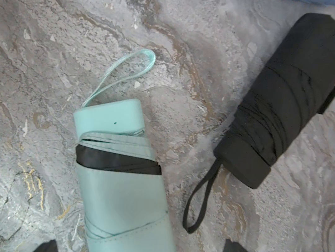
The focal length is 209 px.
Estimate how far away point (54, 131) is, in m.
0.176
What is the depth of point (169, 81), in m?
0.195
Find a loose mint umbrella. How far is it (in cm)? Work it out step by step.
Location: (129, 224)
Edge pixels: (81, 191), (163, 181)
Apparent size = √((163 − 81)² + (191 − 181)²) = 83 px
Physical size ≈ 6.3 cm
Depth = focal length × physical size ÷ apparent size = 209 × 6.3 ÷ 83 = 15.9 cm
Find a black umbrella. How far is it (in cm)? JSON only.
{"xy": [287, 105], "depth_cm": 18.5}
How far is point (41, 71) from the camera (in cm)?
17.1
